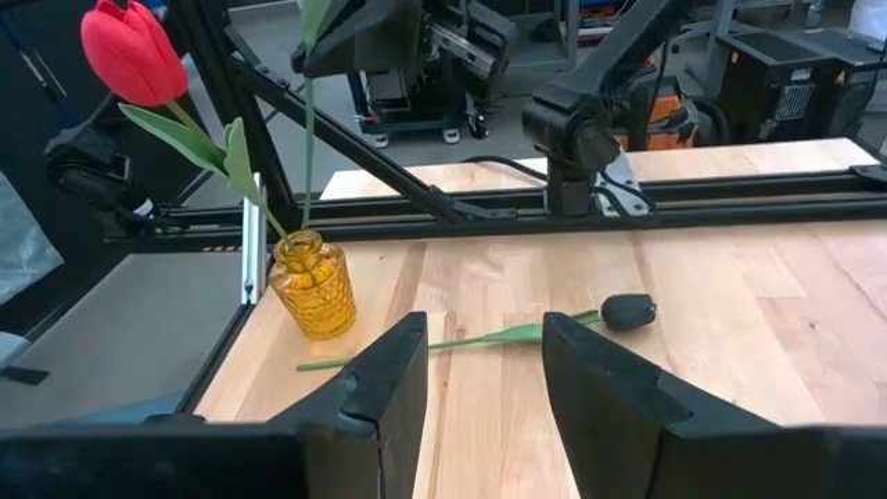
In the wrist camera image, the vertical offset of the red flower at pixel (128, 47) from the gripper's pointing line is three inches up.
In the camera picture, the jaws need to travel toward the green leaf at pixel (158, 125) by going up.
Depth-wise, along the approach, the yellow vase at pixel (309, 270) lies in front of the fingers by eleven inches.
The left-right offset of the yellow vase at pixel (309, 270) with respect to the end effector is five inches left.
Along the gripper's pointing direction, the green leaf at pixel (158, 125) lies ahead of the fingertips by six inches.
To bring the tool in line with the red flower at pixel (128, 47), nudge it left.
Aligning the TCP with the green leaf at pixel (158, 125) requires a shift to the left.
